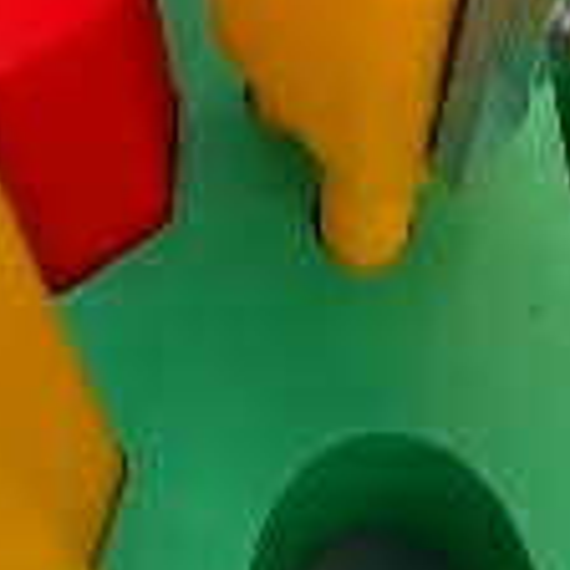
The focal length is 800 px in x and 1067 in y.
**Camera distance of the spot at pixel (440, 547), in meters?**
approx. 0.19 m

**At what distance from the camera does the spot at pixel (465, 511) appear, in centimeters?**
approx. 17 cm

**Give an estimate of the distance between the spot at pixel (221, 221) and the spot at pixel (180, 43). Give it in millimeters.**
approx. 40 mm

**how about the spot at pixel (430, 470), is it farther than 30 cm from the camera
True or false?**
false

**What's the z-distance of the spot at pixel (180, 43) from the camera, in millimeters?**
approx. 192 mm

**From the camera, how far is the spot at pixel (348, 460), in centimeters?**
approx. 16 cm

